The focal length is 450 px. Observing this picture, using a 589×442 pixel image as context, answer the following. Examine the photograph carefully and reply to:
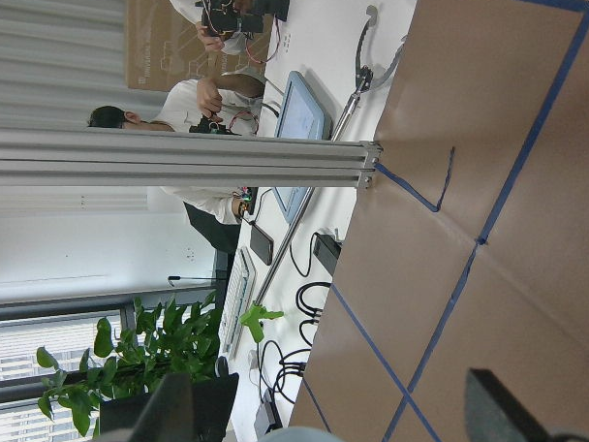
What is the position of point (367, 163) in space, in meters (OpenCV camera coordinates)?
(0.103, -0.081, 0.634)

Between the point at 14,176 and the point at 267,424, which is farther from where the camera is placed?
the point at 267,424

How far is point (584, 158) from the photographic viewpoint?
1.260ft

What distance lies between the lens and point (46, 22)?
283.7 centimetres

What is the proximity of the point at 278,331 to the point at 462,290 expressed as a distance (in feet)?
2.48

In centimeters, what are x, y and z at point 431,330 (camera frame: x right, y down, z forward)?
(17.0, 13.6, 56.3)

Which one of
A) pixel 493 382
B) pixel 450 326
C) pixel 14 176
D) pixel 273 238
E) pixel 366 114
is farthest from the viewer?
pixel 273 238

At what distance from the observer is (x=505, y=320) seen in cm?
46.3

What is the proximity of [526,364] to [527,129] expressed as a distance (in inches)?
9.02

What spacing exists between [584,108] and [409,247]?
0.27 metres

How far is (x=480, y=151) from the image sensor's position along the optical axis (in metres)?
0.48

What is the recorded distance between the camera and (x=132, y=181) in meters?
0.52

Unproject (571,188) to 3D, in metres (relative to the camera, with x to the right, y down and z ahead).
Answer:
(0.243, -0.029, 0.396)

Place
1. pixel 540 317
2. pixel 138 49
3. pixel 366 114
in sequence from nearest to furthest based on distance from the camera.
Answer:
pixel 540 317, pixel 366 114, pixel 138 49

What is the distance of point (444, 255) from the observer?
539mm

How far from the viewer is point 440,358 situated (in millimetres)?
551

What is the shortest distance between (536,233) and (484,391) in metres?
0.35

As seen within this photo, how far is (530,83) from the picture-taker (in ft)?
1.41

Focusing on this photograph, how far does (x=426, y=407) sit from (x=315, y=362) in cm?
30.7

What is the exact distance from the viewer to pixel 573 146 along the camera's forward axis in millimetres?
393

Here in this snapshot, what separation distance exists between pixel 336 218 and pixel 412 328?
34.8 centimetres

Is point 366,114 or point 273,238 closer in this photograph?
point 366,114
